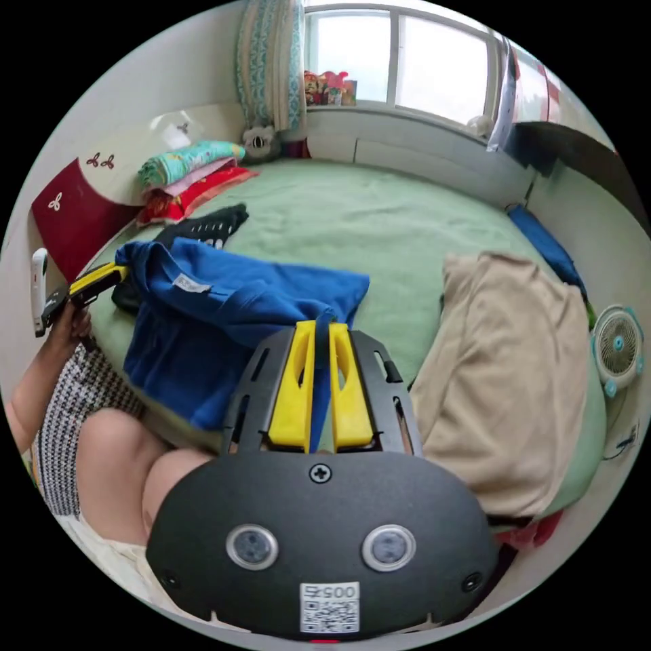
If I'm looking through this camera, how far away is the point at (420, 289)?
A. 0.824 metres
B. 0.346 metres
C. 0.534 metres
D. 1.270 metres
Answer: B
Say the depth of the point at (449, 342).
A. 0.203 metres
B. 0.395 metres
Answer: A
So how far away from us is the point at (436, 188) in this picture?
A. 0.871 metres
B. 1.676 metres
Answer: A
Where along the depth axis is the point at (479, 288), counting from the camera?
A. 0.200 metres
B. 0.107 metres
Answer: A
Can you tell if the point at (450, 321) is more than 0.5 metres away from the camera?
A. No
B. Yes
Answer: A
Where along the depth axis is the point at (331, 206), counting from the camera?
A. 0.127 metres
B. 0.060 metres
C. 0.571 metres
D. 0.269 metres
Answer: C
Is the point at (231, 173) at less than 0.33 metres from the camera?
A. No
B. Yes
Answer: A
